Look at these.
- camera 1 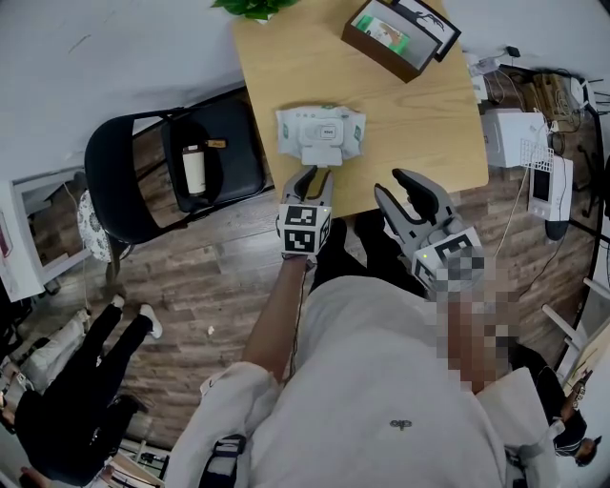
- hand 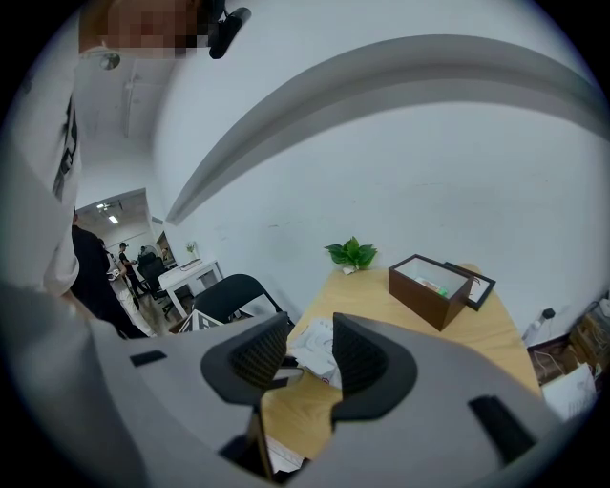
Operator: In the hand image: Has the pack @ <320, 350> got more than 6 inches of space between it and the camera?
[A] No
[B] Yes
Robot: [B] Yes
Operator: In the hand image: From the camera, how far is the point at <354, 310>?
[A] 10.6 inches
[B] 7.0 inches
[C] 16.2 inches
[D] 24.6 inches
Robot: [C] 16.2 inches
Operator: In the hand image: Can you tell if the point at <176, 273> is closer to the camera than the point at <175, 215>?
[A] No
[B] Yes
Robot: [B] Yes
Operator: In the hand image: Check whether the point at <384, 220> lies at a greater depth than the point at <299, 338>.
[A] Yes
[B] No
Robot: [A] Yes
